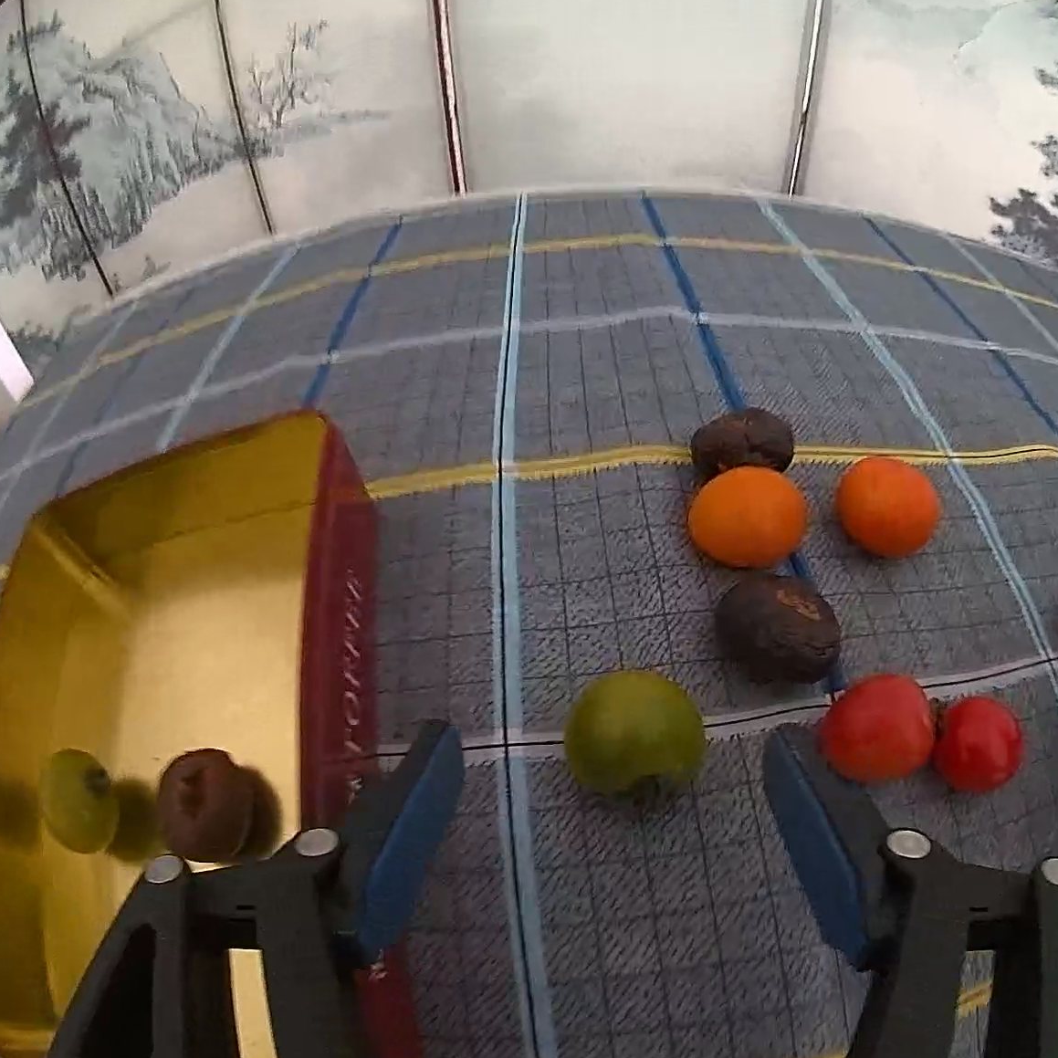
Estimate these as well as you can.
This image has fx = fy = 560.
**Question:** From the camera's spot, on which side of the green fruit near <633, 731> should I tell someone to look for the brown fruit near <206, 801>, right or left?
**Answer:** Left

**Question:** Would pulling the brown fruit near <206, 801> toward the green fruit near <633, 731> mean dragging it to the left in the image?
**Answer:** No

